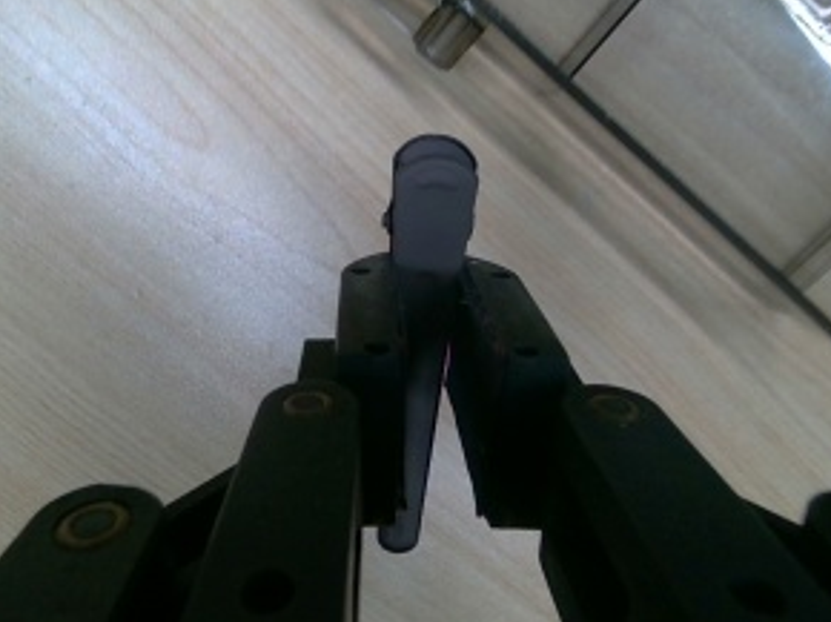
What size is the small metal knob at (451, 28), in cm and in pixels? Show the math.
True size: about 1.1 cm
Edge pixels: (427, 59), (464, 12)
Size in pixels = sqrt((464 - 427)^2 + (59 - 12)^2) = 60 px
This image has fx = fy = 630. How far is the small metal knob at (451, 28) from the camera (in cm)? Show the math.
Depth = focal length * true size / size in pixels = 630 * 1.1 / 60 = 11.6 cm
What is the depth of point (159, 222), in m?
0.148
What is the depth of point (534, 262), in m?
0.148
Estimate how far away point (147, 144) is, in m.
0.144
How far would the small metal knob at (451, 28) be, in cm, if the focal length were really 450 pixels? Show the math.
Depth = focal length * true size / size in pixels = 450 * 1.1 / 60 = 8.3 cm
